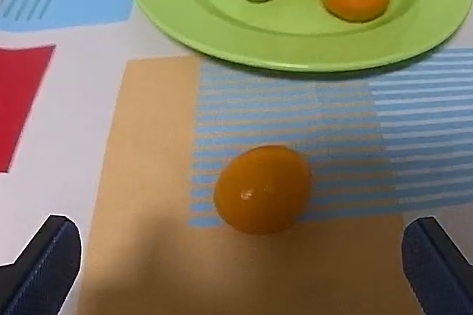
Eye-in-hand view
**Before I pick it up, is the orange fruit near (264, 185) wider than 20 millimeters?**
yes

